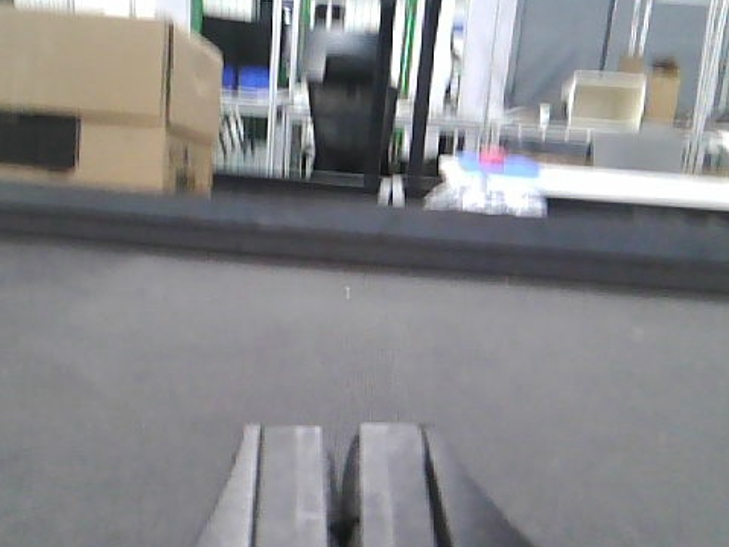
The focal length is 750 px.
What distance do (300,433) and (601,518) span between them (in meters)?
0.376

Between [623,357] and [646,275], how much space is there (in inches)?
10.65

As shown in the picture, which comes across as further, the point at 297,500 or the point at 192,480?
the point at 192,480

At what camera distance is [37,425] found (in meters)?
0.485

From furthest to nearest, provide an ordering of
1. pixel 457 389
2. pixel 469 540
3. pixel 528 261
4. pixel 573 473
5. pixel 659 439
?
1. pixel 528 261
2. pixel 457 389
3. pixel 659 439
4. pixel 573 473
5. pixel 469 540

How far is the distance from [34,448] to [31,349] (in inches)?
6.77

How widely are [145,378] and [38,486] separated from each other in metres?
0.157

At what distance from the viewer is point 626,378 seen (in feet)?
2.110

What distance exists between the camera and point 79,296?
2.431 feet

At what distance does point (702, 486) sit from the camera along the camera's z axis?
18.93 inches

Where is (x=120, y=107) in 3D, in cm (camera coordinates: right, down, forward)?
(-29.8, -20.4, 91.6)

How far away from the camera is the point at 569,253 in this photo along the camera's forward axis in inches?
36.11

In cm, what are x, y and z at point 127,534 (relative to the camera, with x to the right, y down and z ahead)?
(-12.0, 13.2, 37.9)

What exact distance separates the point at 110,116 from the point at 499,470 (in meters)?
0.672

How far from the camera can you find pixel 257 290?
0.805 metres

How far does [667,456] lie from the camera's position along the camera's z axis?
0.515m

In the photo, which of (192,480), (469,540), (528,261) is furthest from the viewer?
(528,261)

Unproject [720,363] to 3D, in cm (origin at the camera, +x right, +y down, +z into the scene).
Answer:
(32.2, 8.1, 69.7)

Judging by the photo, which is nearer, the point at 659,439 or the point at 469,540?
the point at 469,540

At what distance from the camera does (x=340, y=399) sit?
1.827 ft

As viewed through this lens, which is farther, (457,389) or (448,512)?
(457,389)

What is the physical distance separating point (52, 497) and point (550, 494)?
0.285 metres

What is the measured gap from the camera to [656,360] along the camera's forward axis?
68.9cm
